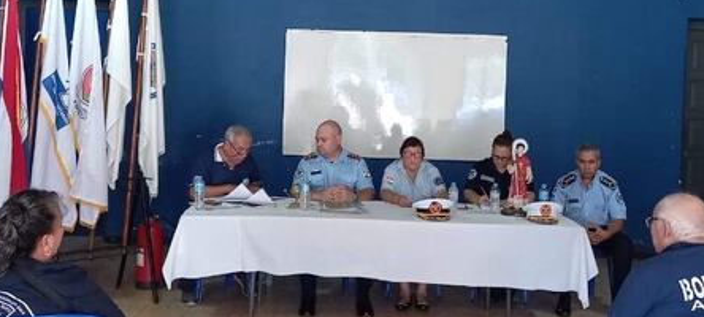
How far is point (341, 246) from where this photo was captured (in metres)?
4.48

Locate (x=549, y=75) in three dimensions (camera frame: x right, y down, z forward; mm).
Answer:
(1456, -614, 6762)

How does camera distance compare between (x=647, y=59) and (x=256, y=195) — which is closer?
(x=256, y=195)

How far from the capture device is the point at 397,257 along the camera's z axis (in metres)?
4.47

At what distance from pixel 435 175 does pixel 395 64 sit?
1495 mm

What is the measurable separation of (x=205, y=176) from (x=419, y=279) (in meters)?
1.69

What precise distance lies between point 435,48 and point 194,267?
9.76 ft

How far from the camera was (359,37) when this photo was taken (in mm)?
6739

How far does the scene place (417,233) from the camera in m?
4.44

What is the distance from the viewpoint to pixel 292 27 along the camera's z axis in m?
6.74

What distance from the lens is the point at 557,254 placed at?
4425mm

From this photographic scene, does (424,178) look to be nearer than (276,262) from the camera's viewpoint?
No

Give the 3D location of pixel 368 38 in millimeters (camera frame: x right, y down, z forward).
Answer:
(123, -880, 6742)

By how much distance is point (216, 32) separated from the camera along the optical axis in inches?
265

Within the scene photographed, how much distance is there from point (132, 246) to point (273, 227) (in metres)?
2.50

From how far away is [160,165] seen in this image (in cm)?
680

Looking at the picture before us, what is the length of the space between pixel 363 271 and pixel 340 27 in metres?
2.72

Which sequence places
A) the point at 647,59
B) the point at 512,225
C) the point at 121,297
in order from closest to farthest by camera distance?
the point at 512,225 → the point at 121,297 → the point at 647,59

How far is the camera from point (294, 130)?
6.80 metres

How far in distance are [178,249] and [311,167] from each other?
1.24 metres

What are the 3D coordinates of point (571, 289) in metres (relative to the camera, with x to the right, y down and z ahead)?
(1.05, 0.62, 4.43)

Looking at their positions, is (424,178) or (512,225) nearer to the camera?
(512,225)

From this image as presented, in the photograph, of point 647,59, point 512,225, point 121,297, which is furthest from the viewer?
point 647,59
